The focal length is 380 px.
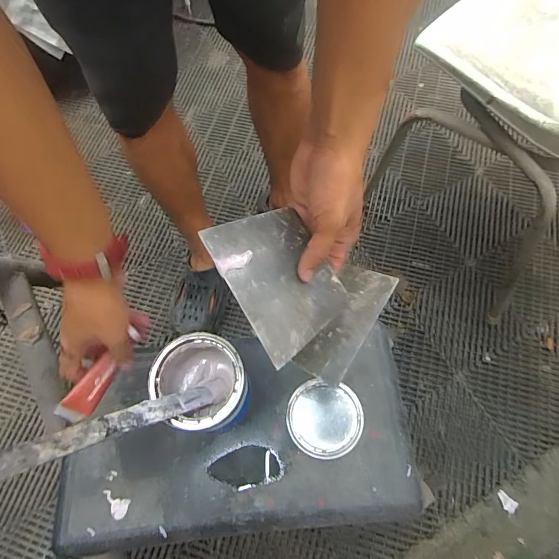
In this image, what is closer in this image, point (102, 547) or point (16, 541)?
point (102, 547)

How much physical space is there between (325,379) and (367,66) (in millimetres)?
315

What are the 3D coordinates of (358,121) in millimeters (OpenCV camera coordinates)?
(66, -131, 317)

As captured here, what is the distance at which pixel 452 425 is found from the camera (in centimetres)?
79.0

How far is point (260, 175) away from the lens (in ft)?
3.540

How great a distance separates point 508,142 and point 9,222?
1175 mm

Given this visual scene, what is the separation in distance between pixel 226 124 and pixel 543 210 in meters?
0.873

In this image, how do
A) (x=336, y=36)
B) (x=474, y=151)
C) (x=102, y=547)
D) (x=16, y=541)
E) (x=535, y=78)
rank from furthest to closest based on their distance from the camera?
(x=474, y=151)
(x=16, y=541)
(x=535, y=78)
(x=102, y=547)
(x=336, y=36)

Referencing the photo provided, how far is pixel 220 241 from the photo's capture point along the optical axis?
36.8 centimetres

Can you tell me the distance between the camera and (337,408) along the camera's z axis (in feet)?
1.673

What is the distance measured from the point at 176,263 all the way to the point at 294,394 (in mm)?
565

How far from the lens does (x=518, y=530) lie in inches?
28.06

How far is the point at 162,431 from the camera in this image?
51.9 centimetres

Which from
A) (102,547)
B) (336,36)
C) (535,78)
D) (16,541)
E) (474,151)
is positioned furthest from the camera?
(474,151)

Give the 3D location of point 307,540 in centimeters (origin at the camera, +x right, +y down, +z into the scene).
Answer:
(5.3, 48.7, 71.7)

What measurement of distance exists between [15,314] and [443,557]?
0.859 meters

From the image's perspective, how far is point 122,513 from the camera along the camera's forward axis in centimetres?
47.0

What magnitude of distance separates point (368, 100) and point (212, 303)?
2.041ft

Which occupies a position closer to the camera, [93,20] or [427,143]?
[93,20]

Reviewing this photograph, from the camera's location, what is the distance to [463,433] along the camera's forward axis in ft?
2.565

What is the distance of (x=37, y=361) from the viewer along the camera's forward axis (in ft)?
1.959

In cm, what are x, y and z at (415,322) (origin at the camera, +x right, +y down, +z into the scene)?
(31.4, 10.0, 88.9)

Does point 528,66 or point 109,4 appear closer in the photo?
point 109,4
